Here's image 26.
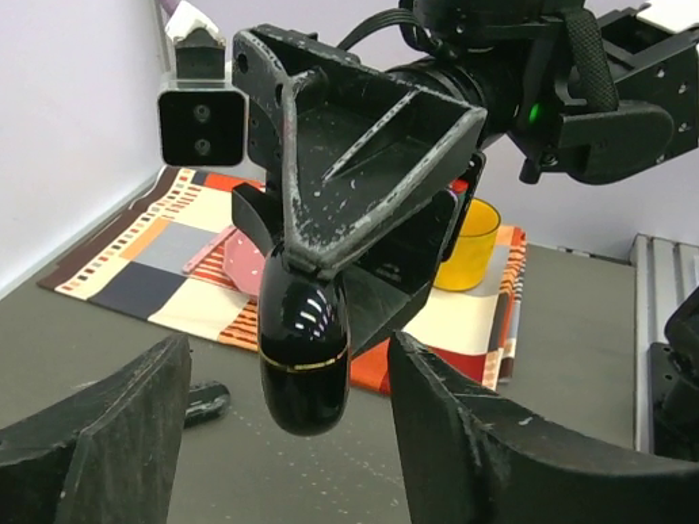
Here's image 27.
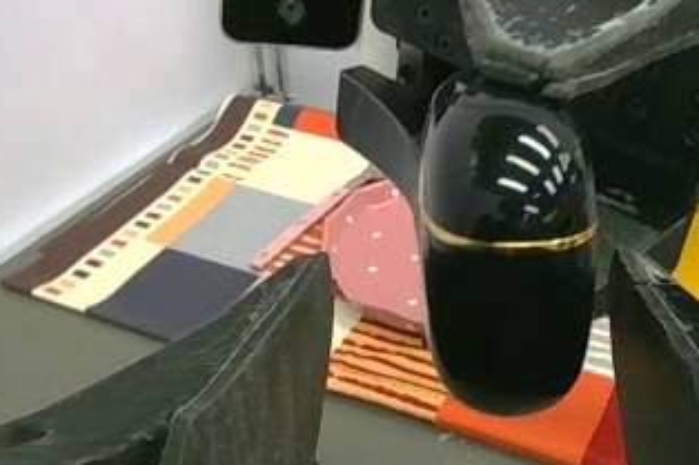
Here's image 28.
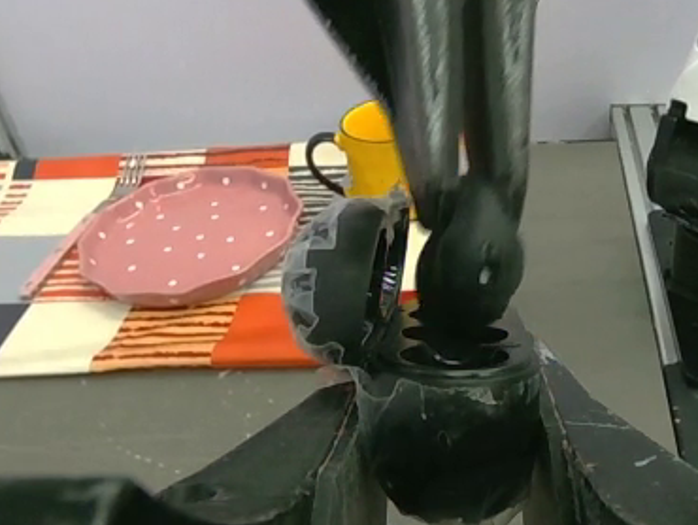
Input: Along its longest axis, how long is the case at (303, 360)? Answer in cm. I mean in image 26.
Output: 4.1 centimeters
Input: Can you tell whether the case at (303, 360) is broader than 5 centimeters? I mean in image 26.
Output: No
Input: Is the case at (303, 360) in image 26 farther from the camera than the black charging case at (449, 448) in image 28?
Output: Yes
